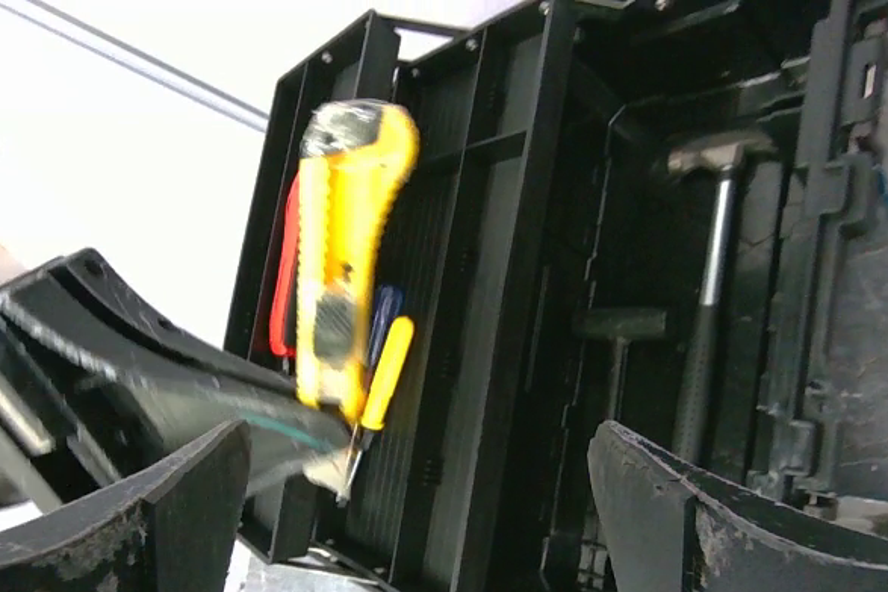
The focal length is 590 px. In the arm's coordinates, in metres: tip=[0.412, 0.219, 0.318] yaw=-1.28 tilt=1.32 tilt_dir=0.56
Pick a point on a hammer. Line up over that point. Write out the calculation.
Hammer: at (622, 326)
Spot straight below the gripper: (782, 502)
Offset right in the image ≈ -0.072 m
Offset up in the image ≈ 0.126 m
Image right, in the arm's axes = (cos(yaw), sin(yaw)) = (cos(-1.28), sin(-1.28)) = (0.287, -0.958)
Image up, in the arm's axes = (-sin(yaw), cos(yaw)) = (0.958, 0.287)
Move = offset right × image right + offset up × image up = -0.072 × (0.287, -0.958) + 0.126 × (0.958, 0.287) = (0.100, 0.105) m
Target = tip + move = (0.412, 0.219) + (0.100, 0.105) = (0.512, 0.324) m
Length of the move = √(0.100² + 0.105²) = 0.145 m
Already lined up (within 0.02 m)? 0.145 ≥ 0.02, so no
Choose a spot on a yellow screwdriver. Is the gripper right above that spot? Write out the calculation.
Yellow screwdriver: at (401, 341)
Spot straight below the gripper: (782, 502)
Offset right in the image ≈ -0.183 m
Offset up in the image ≈ 0.116 m
Image right, in the arm's axes = (cos(yaw), sin(yaw)) = (cos(-1.28), sin(-1.28)) = (0.287, -0.958)
Image up, in the arm's axes = (-sin(yaw), cos(yaw)) = (0.958, 0.287)
Move = offset right × image right + offset up × image up = -0.183 × (0.287, -0.958) + 0.116 × (0.958, 0.287) = (0.059, 0.209) m
Target = tip + move = (0.412, 0.219) + (0.059, 0.209) = (0.471, 0.428) m
Length of the move = √(0.059² + 0.209²) = 0.217 m
Lined up (within 0.02 m)? 0.217 ≥ 0.02, so no
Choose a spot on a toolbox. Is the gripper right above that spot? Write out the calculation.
Toolbox: at (539, 215)
Spot straight below the gripper: (782, 502)
Offset right in the image ≈ -0.061 m
Offset up in the image ≈ 0.161 m
Image right, in the arm's axes = (cos(yaw), sin(yaw)) = (cos(-1.28), sin(-1.28)) = (0.287, -0.958)
Image up, in the arm's axes = (-sin(yaw), cos(yaw)) = (0.958, 0.287)
Move = offset right × image right + offset up × image up = -0.061 × (0.287, -0.958) + 0.161 × (0.958, 0.287) = (0.137, 0.105) m
Target = tip + move = (0.412, 0.219) + (0.137, 0.105) = (0.549, 0.324) m
Length of the move = √(0.137² + 0.105²) = 0.173 m
Lined up (within 0.02 m)? 0.173 ≥ 0.02, so no
